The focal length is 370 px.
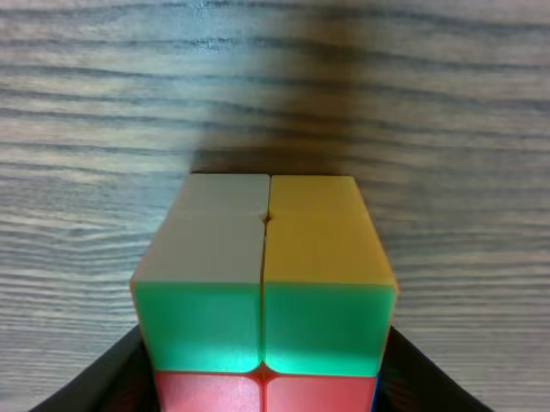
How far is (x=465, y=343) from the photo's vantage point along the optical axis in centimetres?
14.6

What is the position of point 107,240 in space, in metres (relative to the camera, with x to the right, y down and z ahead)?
(-0.057, 0.012, 0.124)

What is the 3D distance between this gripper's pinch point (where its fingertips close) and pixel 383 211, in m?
0.06

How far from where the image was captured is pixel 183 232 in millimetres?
80

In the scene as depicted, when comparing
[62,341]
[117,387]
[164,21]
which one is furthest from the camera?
[62,341]

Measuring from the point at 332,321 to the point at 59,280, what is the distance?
110 mm

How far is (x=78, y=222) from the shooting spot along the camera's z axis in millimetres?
121

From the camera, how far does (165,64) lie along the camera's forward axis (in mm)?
97

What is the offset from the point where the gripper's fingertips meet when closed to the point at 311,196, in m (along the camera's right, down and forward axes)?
(0.013, -0.037, 0.003)

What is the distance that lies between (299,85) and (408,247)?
6.4 cm

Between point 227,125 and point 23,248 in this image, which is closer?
point 227,125

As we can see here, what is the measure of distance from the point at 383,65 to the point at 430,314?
3.60 inches

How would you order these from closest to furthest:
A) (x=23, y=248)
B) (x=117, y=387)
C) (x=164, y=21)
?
1. (x=117, y=387)
2. (x=164, y=21)
3. (x=23, y=248)

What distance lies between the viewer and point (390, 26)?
9.2 cm

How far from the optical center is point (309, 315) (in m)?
0.07

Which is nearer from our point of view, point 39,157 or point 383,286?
point 383,286

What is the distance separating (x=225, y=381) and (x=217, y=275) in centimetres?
2.6

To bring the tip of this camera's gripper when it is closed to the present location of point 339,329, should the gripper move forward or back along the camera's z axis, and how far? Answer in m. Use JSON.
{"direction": "back", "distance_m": 0.025}

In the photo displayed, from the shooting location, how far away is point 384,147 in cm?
10.7

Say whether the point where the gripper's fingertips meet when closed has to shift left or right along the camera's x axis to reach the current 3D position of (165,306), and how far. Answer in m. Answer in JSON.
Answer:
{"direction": "left", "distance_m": 0.017}

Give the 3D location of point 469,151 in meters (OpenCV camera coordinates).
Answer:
(0.056, -0.016, 0.108)

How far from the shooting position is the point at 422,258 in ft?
0.41

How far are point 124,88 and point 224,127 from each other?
0.03 m

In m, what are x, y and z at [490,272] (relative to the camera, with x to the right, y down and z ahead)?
(0.074, 0.023, 0.129)

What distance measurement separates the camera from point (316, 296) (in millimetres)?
67

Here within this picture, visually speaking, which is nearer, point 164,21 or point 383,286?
point 383,286

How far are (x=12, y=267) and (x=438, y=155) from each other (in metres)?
0.15
